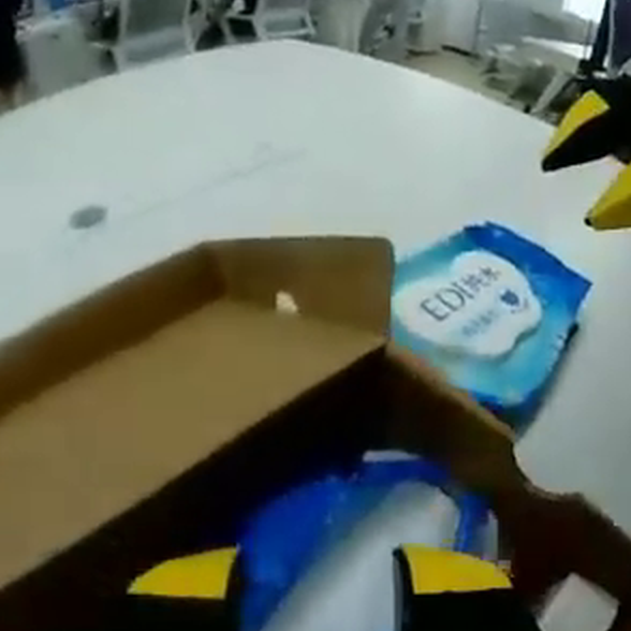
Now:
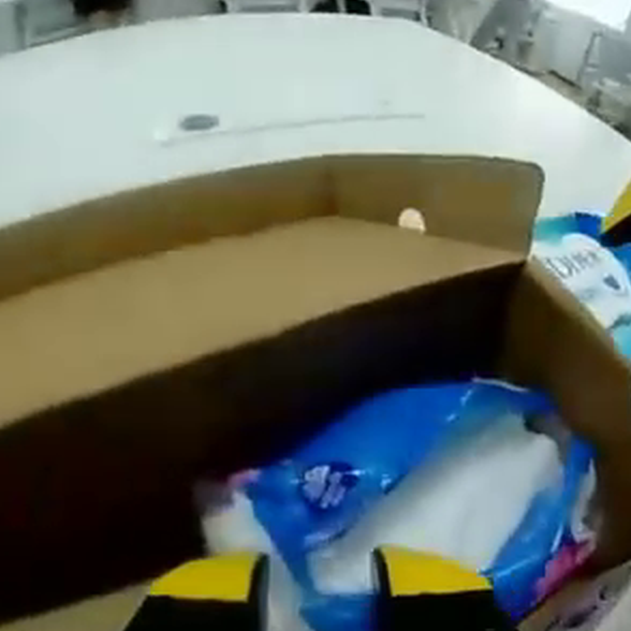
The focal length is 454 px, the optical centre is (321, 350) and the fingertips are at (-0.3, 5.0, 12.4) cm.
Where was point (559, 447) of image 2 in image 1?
[455, 504]
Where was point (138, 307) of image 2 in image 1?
[70, 448]
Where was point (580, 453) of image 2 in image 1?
[476, 507]
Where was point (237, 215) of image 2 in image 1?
[135, 321]
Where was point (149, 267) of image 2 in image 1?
[69, 393]
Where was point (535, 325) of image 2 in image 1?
[412, 398]
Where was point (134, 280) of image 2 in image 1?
[58, 413]
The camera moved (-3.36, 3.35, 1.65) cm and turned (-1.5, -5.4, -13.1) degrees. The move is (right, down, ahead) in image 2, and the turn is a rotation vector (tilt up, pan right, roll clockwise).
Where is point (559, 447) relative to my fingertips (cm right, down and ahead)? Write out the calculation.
In image 1: (455, 504)
Lens distortion: too large to triangulate
Depth: about 14.9 cm
Right of the camera: about 8.8 cm
Down from the camera: about 3.6 cm
From the fingertips = (right, down, depth) - fingertips = (8.8, 3.6, 14.9) - (-0.3, 5.0, 12.4) = (9.1, -1.4, 2.5) cm
Between the fingers? no
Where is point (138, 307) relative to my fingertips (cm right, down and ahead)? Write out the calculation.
In image 1: (70, 448)
Lens distortion: too large to triangulate
Depth: about 15.0 cm
Right of the camera: about -6.4 cm
Down from the camera: about -1.5 cm
From the fingertips = (right, down, depth) - fingertips = (-6.4, -1.5, 15.0) - (-0.3, 5.0, 12.4) = (-6.1, -6.5, 2.6) cm
Between the fingers? no
